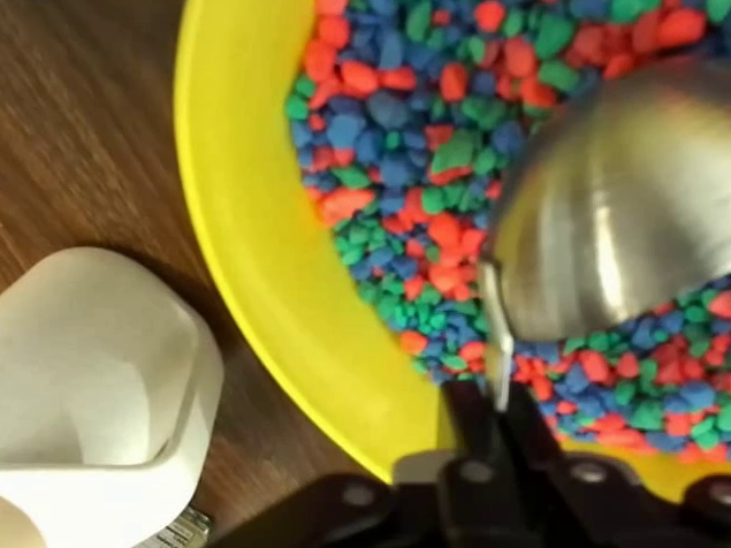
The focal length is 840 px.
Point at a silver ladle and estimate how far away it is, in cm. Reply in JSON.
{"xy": [671, 191], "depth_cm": 12.6}
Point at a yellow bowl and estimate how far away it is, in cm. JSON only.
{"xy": [257, 233], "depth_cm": 19.1}
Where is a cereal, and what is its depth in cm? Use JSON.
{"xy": [395, 151], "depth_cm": 18.2}
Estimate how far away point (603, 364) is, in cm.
19.2
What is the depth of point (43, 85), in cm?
27.1
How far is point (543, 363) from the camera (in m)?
0.199
